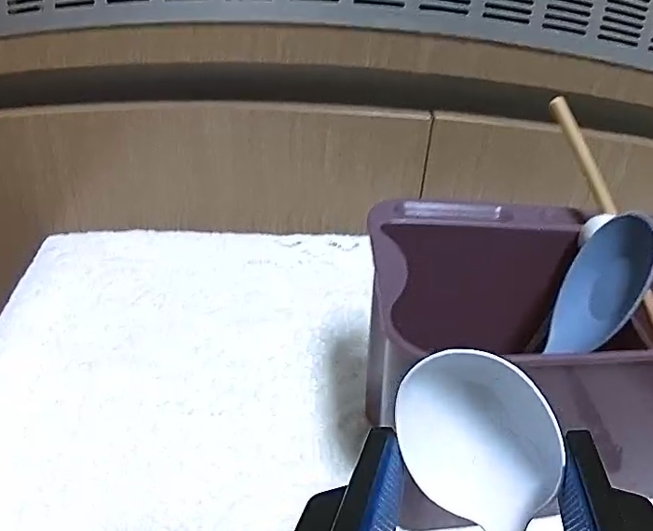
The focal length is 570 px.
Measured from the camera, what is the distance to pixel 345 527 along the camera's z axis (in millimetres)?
84

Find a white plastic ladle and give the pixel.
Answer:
[478, 445]

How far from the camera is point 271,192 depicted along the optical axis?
0.38m

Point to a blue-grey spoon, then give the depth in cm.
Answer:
[605, 282], 20.0 cm

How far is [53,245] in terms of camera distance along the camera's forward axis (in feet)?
1.26

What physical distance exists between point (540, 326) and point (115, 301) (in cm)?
24.5

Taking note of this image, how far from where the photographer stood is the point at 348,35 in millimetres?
320

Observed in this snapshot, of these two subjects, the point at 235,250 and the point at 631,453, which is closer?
the point at 631,453

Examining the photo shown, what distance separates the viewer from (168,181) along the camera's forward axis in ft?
1.25

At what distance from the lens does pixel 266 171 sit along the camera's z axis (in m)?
0.38

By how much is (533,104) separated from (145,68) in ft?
0.83

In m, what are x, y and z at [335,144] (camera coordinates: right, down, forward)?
(0.004, -0.077, 0.366)

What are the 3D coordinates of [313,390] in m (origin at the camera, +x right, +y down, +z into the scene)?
(-0.008, 0.063, 0.287)

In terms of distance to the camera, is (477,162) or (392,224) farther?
(477,162)

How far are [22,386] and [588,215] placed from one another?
300 millimetres

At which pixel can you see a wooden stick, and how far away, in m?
(582, 155), 0.217 m

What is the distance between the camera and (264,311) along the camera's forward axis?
334 mm

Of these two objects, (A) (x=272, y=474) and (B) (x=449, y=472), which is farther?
(A) (x=272, y=474)

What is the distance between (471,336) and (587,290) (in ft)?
0.20

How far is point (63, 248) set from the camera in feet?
1.24
